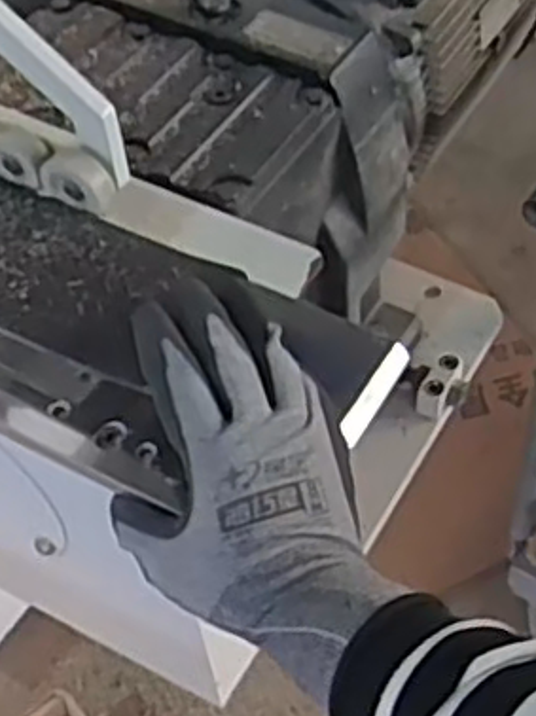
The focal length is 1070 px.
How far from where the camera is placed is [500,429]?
1.591 metres

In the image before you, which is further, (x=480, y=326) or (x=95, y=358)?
(x=480, y=326)

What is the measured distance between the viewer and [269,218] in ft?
2.215

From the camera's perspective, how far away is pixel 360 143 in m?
0.727

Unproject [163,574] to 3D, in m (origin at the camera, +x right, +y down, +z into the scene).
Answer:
(-0.043, 0.092, 0.462)

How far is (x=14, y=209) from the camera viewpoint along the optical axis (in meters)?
0.561

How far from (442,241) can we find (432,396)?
40.65 inches

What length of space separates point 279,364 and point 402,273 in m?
0.530

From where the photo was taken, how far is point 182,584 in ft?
1.499

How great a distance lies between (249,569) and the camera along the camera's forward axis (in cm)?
43.7

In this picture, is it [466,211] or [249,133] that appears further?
[466,211]

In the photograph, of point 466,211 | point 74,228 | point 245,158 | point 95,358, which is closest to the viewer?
point 95,358

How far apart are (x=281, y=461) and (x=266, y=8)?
405mm

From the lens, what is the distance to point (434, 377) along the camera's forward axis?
873 millimetres

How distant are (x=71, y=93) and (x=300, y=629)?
0.283 m

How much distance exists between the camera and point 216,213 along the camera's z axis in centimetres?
61.8

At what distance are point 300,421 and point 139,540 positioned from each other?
8.7cm

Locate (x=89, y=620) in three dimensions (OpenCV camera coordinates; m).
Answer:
(-0.121, 0.181, 0.758)

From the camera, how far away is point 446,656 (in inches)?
14.39

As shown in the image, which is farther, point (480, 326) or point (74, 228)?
point (480, 326)

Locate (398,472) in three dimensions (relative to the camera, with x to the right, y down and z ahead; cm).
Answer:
(10.7, 9.4, 86.9)

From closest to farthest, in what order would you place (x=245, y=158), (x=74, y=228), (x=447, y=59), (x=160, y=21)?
(x=74, y=228), (x=245, y=158), (x=160, y=21), (x=447, y=59)

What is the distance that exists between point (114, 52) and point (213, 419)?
0.370 metres
